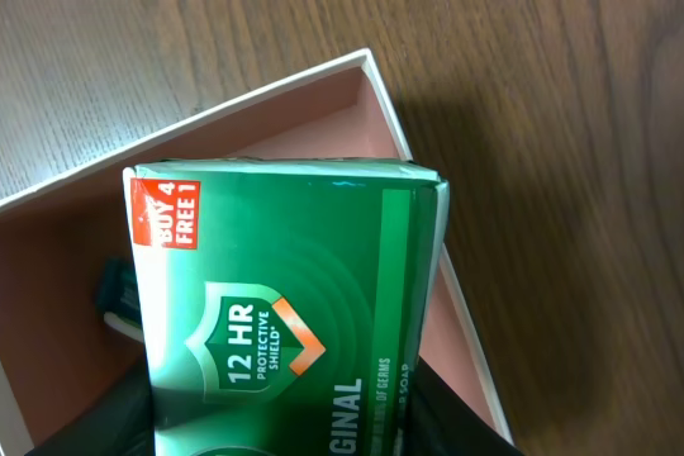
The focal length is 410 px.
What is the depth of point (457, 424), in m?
0.060
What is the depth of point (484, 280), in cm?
22.4
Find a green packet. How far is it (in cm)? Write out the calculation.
Pixel: (285, 247)
Edges: (142, 307), (424, 307)
Size in pixels = 424 - 142 = 282 px
Real size ~ 4.6 cm
Depth = focal length * real size / size in pixels = 410 * 4.6 / 282 = 6.7 cm
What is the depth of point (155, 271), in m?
0.067
